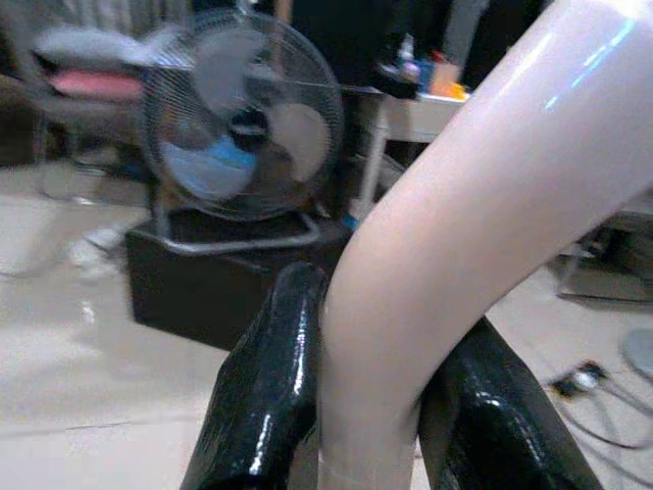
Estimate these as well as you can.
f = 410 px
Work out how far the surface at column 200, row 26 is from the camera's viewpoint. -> 805 mm, roughly.
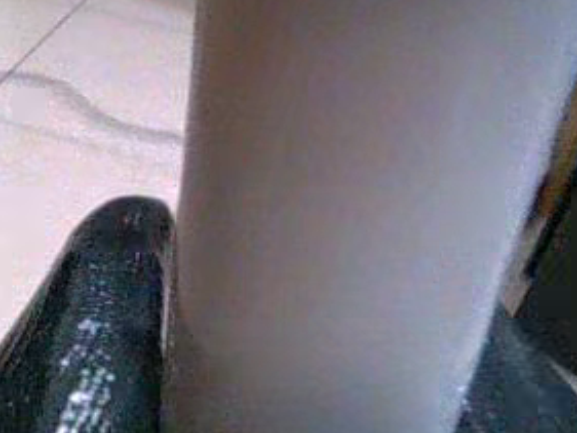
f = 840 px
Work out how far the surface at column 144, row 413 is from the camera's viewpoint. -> 61 mm, roughly.
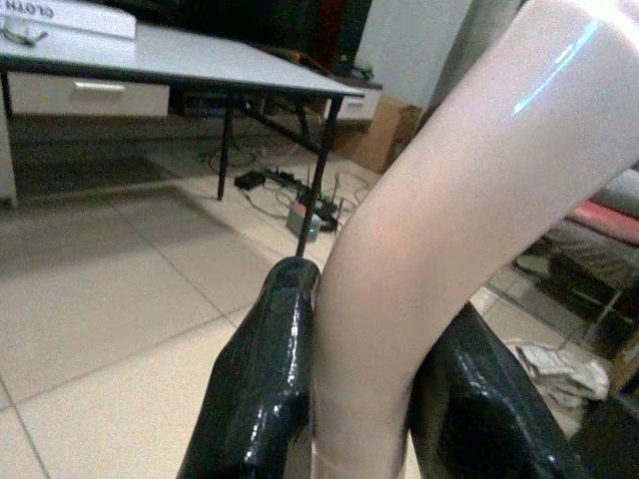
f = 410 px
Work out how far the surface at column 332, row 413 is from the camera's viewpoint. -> 73 mm, roughly.
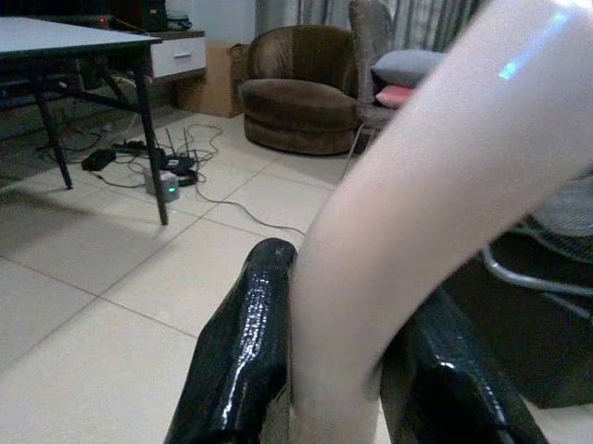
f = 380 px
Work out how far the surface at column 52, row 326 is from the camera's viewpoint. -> 964 mm, roughly.
